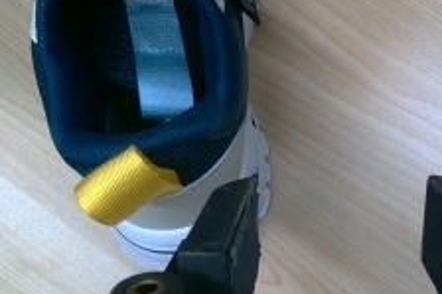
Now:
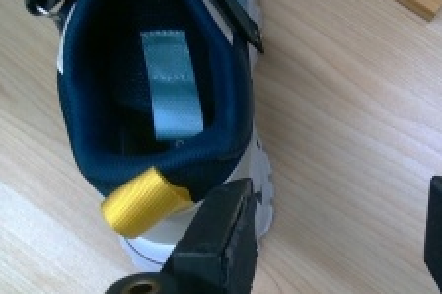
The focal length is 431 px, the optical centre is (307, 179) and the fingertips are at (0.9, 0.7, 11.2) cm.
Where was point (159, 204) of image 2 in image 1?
[141, 186]
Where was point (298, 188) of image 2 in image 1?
[297, 170]
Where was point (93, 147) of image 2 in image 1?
[72, 124]
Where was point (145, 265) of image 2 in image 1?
[133, 251]
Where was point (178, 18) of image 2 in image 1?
out of view
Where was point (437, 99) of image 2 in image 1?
out of view
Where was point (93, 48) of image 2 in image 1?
[70, 15]
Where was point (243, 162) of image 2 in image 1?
[237, 143]
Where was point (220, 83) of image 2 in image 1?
[210, 55]
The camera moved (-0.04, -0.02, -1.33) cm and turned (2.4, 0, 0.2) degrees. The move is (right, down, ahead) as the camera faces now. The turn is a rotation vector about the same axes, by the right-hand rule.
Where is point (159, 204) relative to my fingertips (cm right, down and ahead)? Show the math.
In image 1: (141, 186)
Lens distortion: small
Corrected for the turn = (141, 186) rotated by (-2.4, 0, -0.2) degrees = (141, 205)
Parallax in x = 141 - 159 = -18 px
Pixels from centre = 141 - 307 = -166 px
Depth = (focal length * move right - pixels from centre * move ahead) / parallax = (431 * (-0.04) - (-166) * (-1.33)) / (-18) = (-17.24 - 220.78) / (-18) = -238.02 / (-18) = 13.2 cm
Right of the camera = (x - centre x) * depth / focal length = (159 - 307) * 13.2 / 431 = -4.5 cm
Down from the camera = (y - centre y) * depth / focal length = (204 - 179) * 13.2 / 431 = 0.8 cm
Offset = (right, down, depth) - fingertips = (-4.5, 0.8, 13.2) - (0.9, 0.7, 11.2) = (-5.4, 0.1, 2.0) cm
Would closing now pinch that exact spot? no
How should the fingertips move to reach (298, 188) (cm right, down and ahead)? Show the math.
In image 1: (297, 170)
Lens distortion: small
Corrected for the turn = (297, 170) rotated by (-2.4, 0, -0.2) degrees = (297, 188)
Parallax in x = 297 - 298 = -1 px, too small to triangulate
Depth by eye ~ 24.3 cm
Right of the camera = (x - centre x) * depth / focal length = (298 - 307) * 24.3 / 431 = -0.5 cm
Down from the camera = (y - centre y) * depth / focal length = (188 - 179) * 24.3 / 431 = 0.5 cm
Offset = (right, down, depth) - fingertips = (-0.5, 0.5, 24.3) - (0.9, 0.7, 11.2) = (-1.4, -0.2, 13.1) cm
Would closing now pinch that exact spot? no
